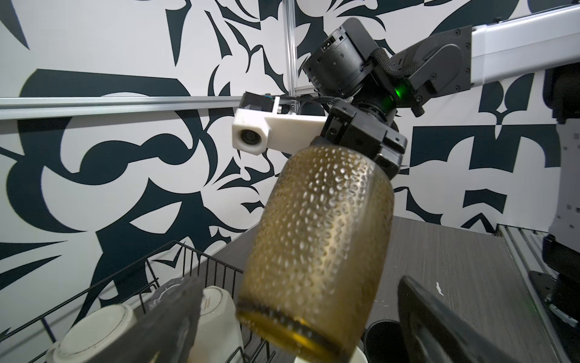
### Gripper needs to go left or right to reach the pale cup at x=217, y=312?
Left

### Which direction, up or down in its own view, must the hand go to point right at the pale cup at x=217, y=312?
Down

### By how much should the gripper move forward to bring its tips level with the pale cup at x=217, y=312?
Approximately 9.9 centimeters

